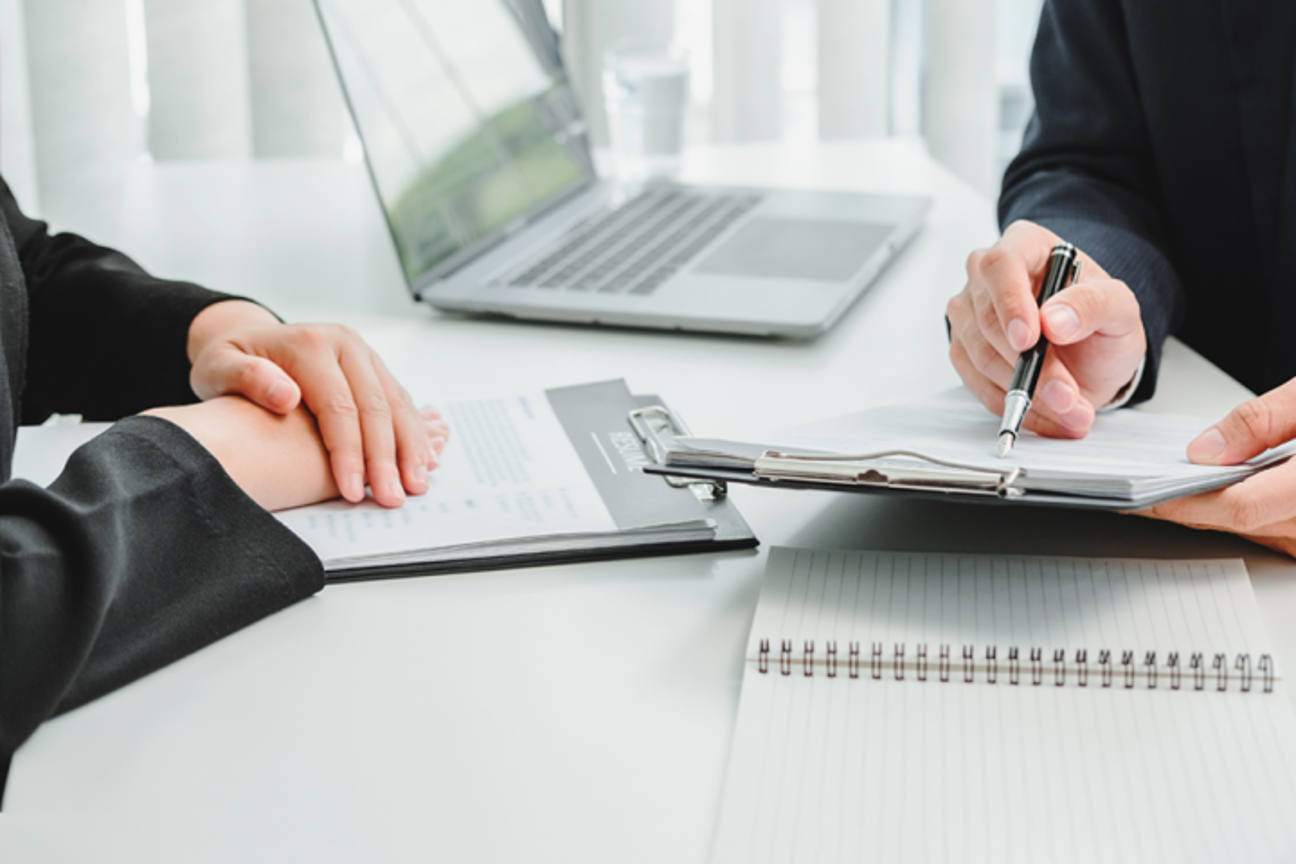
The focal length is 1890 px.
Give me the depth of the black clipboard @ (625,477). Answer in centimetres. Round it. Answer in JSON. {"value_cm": 85}
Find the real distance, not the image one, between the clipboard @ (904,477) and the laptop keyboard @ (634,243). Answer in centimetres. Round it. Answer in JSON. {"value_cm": 53}
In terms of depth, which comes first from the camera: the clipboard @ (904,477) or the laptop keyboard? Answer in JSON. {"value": "clipboard"}
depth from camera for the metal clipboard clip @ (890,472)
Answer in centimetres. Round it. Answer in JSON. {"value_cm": 73}
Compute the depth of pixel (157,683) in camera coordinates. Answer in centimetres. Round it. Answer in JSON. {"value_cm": 71}
